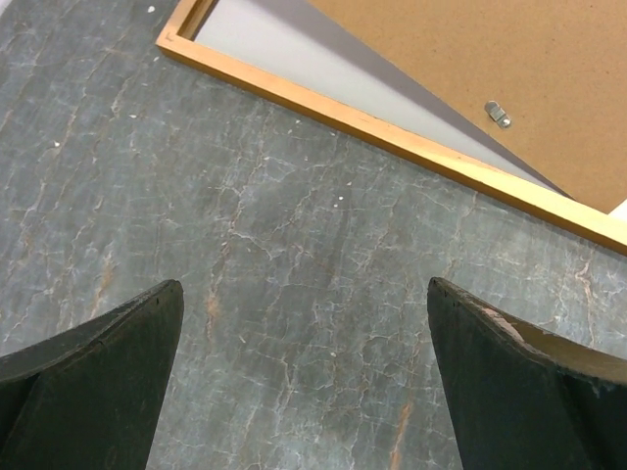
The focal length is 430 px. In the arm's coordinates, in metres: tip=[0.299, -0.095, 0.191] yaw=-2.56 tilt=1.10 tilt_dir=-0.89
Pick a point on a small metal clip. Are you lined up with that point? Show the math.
Small metal clip: pixel (493, 108)
Going straight down, the gripper lands at: (354, 309)
Error right in the picture ≈ 0.105 m
Error up in the picture ≈ 0.132 m
Picture right, in the arm's axes = (cos(yaw), sin(yaw)) = (cos(-2.56), sin(-2.56)) = (-0.836, -0.549)
Picture up, in the arm's axes = (-sin(yaw), cos(yaw)) = (0.549, -0.836)
Move = error right × picture right + error up × picture up = 0.105 × (-0.836, -0.549) + 0.132 × (0.549, -0.836) = (-0.015, -0.168) m
Goal = tip + move = (0.299, -0.095) + (-0.015, -0.168) = (0.284, -0.263) m
Distance to move = √((-0.015)² + (-0.168)²) = 0.169 m
Lined up (within 0.02 m)? 0.169 ≥ 0.02, so no
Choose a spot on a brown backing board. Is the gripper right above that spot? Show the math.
Brown backing board: pixel (594, 69)
Going straight down, the gripper lands at: (354, 309)
Error right in the picture ≈ 0.159 m
Error up in the picture ≈ 0.140 m
Picture right, in the arm's axes = (cos(yaw), sin(yaw)) = (cos(-2.56), sin(-2.56)) = (-0.836, -0.549)
Picture up, in the arm's axes = (-sin(yaw), cos(yaw)) = (0.549, -0.836)
Move = error right × picture right + error up × picture up = 0.159 × (-0.836, -0.549) + 0.140 × (0.549, -0.836) = (-0.056, -0.204) m
Goal = tip + move = (0.299, -0.095) + (-0.056, -0.204) = (0.243, -0.299) m
Distance to move = √((-0.056)² + (-0.204)²) = 0.212 m
Lined up (within 0.02 m)? 0.212 ≥ 0.02, so no
